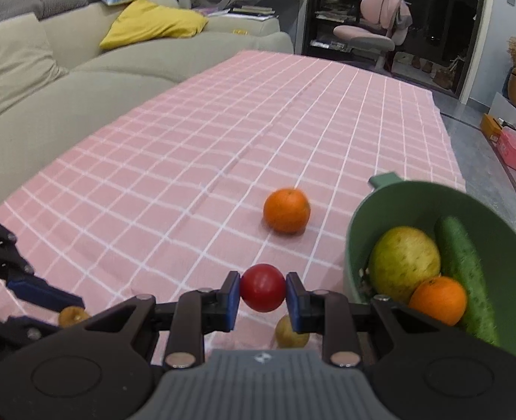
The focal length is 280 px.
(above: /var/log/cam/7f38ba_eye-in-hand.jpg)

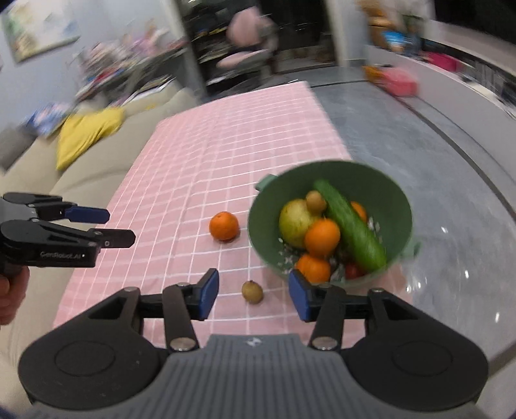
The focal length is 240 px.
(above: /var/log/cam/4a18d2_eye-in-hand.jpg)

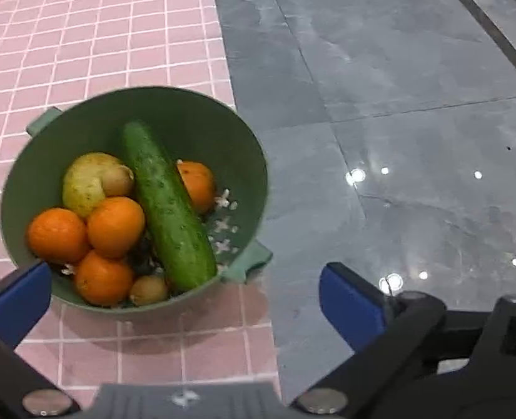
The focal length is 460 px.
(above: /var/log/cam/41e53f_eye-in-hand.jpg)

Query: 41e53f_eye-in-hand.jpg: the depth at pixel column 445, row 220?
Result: 34.7 inches.
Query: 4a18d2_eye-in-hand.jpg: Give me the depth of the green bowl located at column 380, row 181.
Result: 11.5 inches.
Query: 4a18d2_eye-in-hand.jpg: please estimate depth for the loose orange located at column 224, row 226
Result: 14.6 inches.
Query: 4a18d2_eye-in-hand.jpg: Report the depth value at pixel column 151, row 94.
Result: 52.2 inches.
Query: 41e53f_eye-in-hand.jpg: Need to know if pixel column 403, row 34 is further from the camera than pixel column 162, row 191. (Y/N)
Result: Y.
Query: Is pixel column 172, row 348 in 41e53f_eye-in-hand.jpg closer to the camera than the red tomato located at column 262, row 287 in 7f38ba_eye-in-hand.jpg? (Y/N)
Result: N.
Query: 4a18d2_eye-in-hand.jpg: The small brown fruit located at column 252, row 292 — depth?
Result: 11.5 inches.
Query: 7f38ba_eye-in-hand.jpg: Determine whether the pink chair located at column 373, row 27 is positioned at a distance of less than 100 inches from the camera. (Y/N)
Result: Y.
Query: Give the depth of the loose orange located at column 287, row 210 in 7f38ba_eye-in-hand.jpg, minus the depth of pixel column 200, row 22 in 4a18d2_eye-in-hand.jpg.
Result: -65.7 inches.
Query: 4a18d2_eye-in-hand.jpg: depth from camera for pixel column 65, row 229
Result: 6.0 inches.
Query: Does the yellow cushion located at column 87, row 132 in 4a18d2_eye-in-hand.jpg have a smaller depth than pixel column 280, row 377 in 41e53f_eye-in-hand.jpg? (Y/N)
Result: N.
